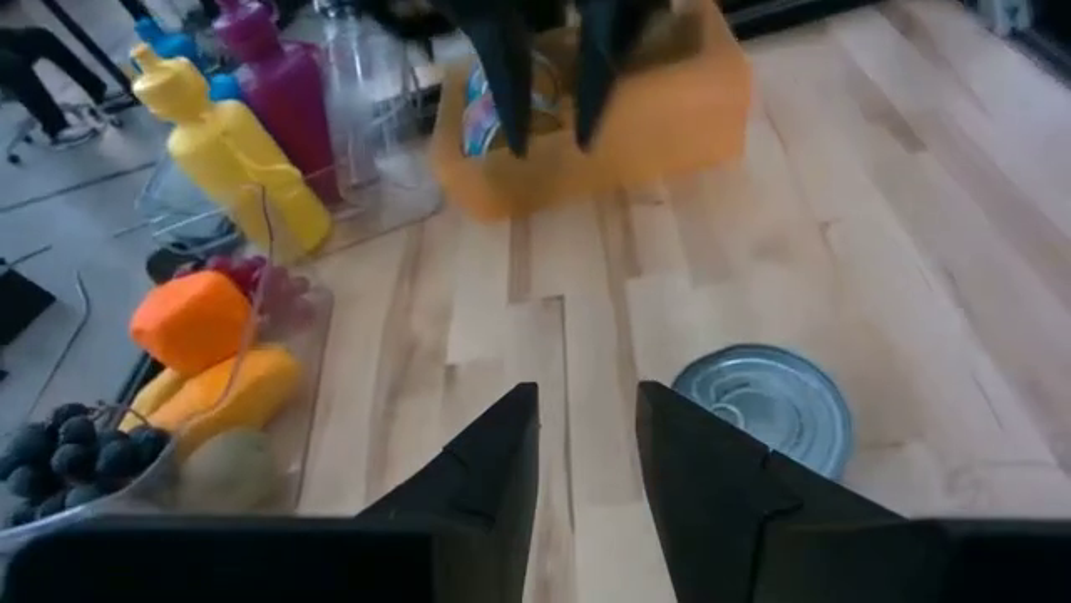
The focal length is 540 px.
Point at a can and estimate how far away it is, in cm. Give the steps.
Pixel: (753, 382)
Endpoints: (706, 355), (851, 439)
Apparent span = √((851 − 706)² + (439 − 355)²) = 168 px
True span ≈ 7.6 cm
Depth = focal length × true span / apparent span = 540 × 7.6 / 168 = 24.4 cm
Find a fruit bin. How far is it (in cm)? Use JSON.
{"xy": [292, 302], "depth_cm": 42.7}
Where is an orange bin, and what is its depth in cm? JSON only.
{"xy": [675, 118], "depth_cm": 39.7}
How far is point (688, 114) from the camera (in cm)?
39.5
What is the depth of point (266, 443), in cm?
33.4
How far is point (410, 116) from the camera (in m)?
0.504
